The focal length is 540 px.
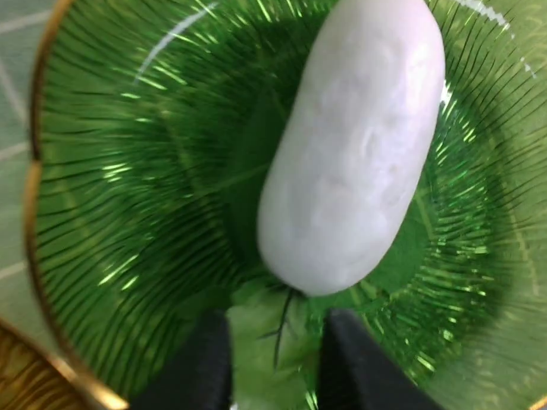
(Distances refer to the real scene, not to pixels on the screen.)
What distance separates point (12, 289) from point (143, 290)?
0.166 ft

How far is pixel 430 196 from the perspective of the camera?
0.268 meters

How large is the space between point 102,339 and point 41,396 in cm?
4.2

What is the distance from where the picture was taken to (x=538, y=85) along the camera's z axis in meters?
0.259

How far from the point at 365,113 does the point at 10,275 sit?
14.8 centimetres

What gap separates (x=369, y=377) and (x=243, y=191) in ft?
0.507

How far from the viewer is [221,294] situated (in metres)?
0.227

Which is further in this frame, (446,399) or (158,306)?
(446,399)

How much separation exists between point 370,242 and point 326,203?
2.5cm

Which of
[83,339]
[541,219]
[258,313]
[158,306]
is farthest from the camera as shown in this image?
[541,219]

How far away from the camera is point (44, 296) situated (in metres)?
0.180

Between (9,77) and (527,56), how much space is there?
0.226 metres

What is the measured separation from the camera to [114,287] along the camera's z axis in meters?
0.198

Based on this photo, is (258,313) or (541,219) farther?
(541,219)

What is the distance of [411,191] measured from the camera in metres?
0.210

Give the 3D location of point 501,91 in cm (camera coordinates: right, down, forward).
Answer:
(11.2, -5.6, 26.7)

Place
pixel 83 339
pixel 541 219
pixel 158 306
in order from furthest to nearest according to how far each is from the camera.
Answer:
pixel 541 219
pixel 158 306
pixel 83 339

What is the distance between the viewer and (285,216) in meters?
0.192

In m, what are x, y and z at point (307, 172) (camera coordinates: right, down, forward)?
(0.012, -0.012, 0.189)

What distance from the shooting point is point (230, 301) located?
0.750 feet

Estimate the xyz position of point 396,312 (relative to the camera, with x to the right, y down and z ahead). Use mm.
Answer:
(59, 52, 260)

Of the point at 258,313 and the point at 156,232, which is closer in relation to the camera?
the point at 156,232

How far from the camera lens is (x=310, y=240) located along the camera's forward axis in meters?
0.197
